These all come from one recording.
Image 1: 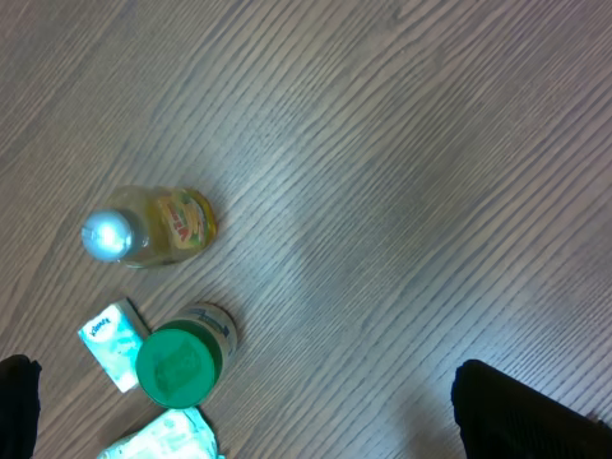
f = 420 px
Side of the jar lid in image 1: left.
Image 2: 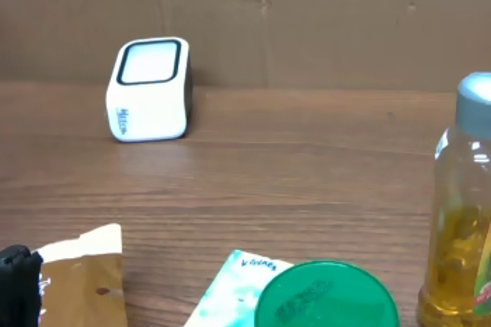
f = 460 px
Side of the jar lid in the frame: right.
